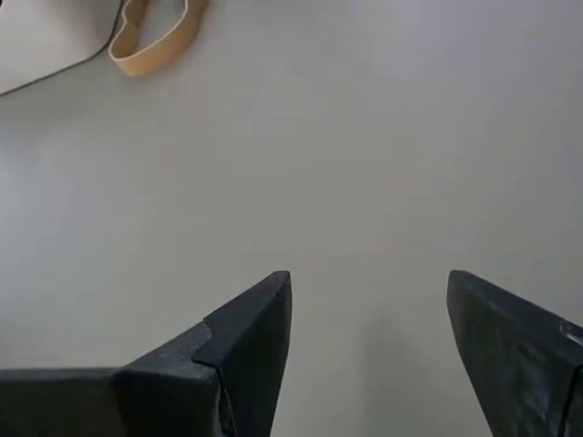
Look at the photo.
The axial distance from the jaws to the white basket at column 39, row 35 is 23.3 cm.
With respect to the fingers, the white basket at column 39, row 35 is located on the left.
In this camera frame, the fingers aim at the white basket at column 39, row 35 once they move up.
